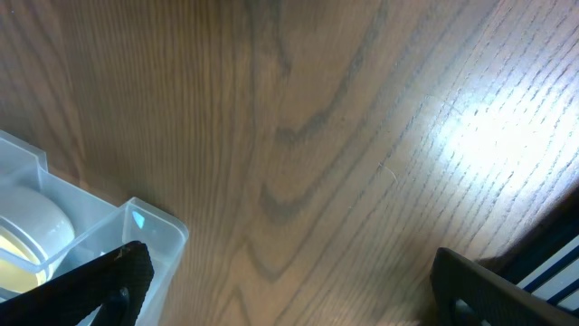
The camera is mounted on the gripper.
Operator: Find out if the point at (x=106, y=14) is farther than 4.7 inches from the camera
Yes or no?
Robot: Yes
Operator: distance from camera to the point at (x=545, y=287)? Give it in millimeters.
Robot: Roughly 215 millimeters.
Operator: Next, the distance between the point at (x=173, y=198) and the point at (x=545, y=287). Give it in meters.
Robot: ~0.316 meters
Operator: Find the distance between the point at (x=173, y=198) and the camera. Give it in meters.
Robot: I'd estimate 0.287 meters.
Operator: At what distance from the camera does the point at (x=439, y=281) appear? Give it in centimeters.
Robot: It's roughly 9.1 centimeters from the lens.
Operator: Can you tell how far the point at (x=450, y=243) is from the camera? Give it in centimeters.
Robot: About 23.5 centimeters from the camera.
